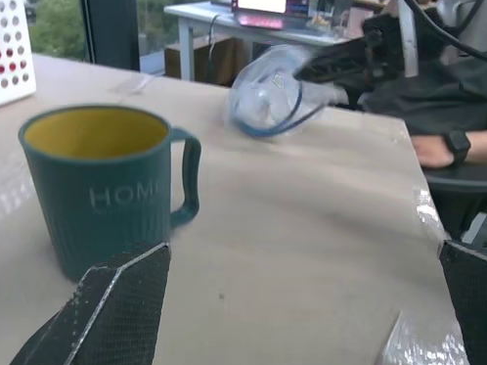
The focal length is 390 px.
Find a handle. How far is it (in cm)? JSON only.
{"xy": [185, 214], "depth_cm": 28.7}
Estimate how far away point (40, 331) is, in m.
0.061
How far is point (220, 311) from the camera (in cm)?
23.4
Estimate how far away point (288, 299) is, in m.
0.248
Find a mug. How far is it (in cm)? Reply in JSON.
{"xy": [87, 203], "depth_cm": 20.6}
